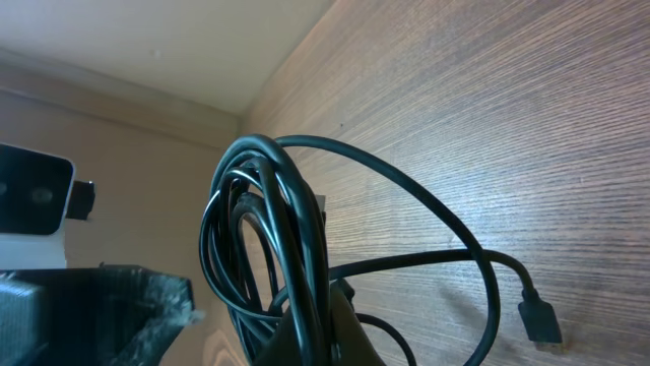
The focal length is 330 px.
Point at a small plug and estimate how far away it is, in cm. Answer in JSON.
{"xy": [535, 310], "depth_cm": 17.5}
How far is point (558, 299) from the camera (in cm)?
17.3
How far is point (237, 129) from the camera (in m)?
0.907
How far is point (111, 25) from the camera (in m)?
0.617
